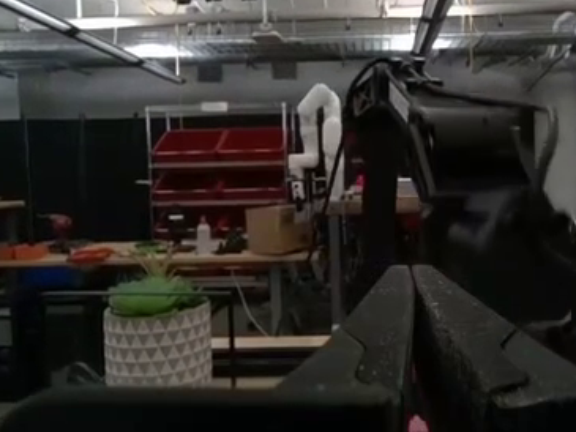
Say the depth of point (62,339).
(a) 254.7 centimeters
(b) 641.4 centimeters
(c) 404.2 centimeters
a
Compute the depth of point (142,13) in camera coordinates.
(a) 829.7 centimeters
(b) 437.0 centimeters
b
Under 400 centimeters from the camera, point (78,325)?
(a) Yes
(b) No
a
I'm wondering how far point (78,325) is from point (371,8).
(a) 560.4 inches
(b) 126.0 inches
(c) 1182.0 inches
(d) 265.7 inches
b
